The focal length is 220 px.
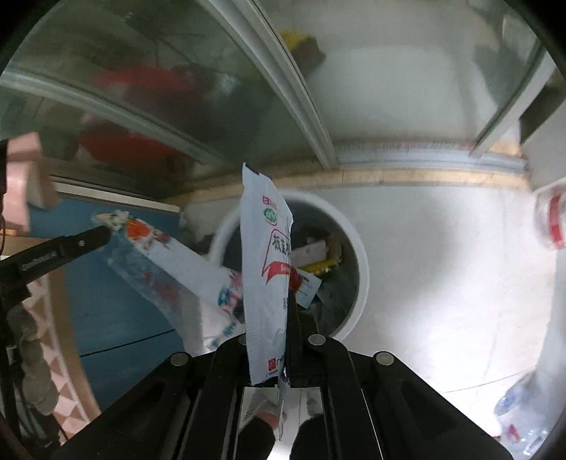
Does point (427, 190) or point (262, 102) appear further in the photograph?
point (427, 190)

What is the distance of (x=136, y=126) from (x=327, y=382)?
1.656 feet

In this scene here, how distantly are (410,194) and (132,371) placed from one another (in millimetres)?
905

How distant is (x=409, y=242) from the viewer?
0.506m

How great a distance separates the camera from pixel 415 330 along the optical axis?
0.477 metres

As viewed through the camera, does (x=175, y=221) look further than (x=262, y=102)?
Yes

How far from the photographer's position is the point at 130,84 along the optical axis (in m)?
0.218

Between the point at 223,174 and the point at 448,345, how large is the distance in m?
0.881

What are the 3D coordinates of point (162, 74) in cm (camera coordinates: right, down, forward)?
(-18.5, -26.0, 22.3)

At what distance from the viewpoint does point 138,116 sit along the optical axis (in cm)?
30.6

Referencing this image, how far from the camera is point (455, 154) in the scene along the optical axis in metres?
0.456

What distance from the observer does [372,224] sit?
1.779 ft

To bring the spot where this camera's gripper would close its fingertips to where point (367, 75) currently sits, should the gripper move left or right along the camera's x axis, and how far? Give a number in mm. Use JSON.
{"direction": "right", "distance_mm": 141}

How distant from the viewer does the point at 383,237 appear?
0.530 meters

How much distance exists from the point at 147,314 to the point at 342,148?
70.8 cm

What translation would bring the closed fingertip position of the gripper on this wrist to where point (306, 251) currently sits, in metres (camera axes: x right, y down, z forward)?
(0.053, -0.017, 0.351)

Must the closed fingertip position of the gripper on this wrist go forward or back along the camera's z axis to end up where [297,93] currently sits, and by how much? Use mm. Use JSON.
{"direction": "forward", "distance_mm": 155}

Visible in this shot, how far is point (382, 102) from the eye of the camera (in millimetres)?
337

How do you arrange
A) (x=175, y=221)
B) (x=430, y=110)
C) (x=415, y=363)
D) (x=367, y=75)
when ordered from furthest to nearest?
1. (x=175, y=221)
2. (x=415, y=363)
3. (x=430, y=110)
4. (x=367, y=75)

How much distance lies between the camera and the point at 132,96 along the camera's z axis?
0.811 ft

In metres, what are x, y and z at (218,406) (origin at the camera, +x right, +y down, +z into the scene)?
(-0.018, 0.047, 0.048)

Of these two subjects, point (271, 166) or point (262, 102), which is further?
point (271, 166)

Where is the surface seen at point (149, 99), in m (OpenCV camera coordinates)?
(-0.235, -0.254, 0.272)

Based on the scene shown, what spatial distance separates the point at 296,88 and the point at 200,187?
0.556m

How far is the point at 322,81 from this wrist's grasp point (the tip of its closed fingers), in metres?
0.358

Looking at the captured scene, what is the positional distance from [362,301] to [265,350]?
25.0 centimetres

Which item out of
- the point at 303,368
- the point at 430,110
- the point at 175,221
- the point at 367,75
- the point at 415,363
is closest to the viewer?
the point at 303,368
